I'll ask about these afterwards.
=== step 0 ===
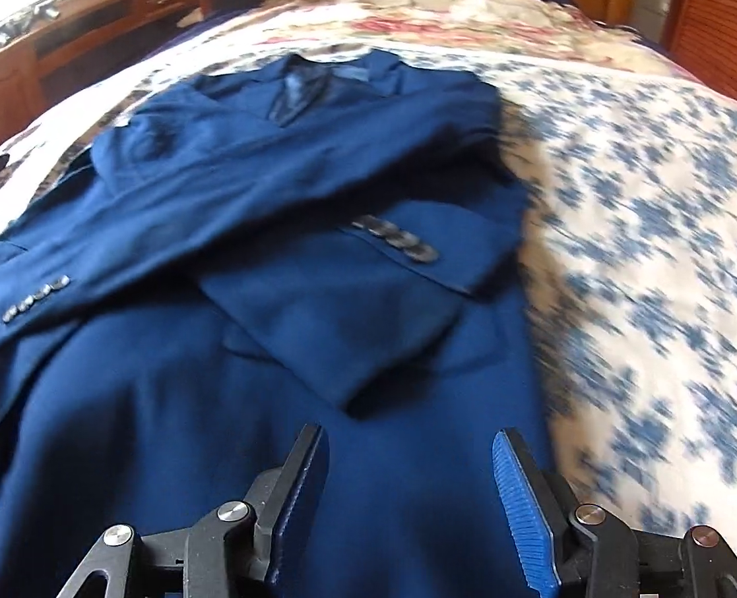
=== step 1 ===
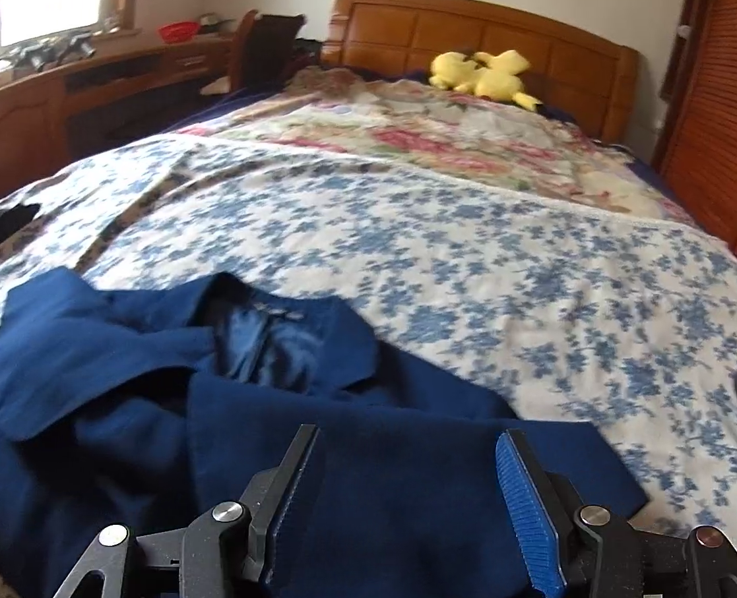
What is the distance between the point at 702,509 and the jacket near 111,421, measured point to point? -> Approximately 41.8 centimetres
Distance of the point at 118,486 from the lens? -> Approximately 16.9 centimetres
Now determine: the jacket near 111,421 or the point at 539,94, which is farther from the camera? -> The point at 539,94
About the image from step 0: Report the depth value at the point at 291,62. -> Approximately 52.6 centimetres
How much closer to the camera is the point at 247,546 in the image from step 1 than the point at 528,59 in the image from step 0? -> 50.3 centimetres
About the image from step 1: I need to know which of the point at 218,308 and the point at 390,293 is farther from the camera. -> The point at 390,293
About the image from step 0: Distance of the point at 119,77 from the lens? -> Approximately 72.1 centimetres
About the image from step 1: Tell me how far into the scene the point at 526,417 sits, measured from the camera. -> Approximately 29.8 centimetres
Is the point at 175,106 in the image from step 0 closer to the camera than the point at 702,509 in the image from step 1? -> No
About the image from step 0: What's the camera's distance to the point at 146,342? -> Approximately 17.5 centimetres
